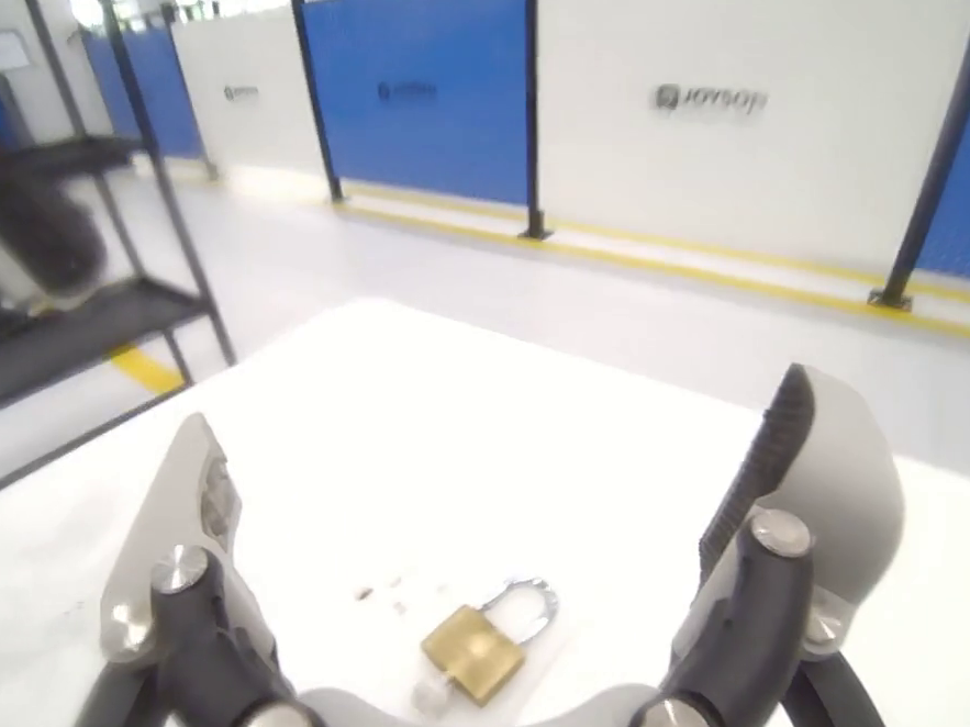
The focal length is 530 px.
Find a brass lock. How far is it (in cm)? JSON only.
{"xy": [479, 660], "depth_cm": 27.1}
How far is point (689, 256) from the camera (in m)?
2.17
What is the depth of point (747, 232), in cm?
202.5
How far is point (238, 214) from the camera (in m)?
3.37
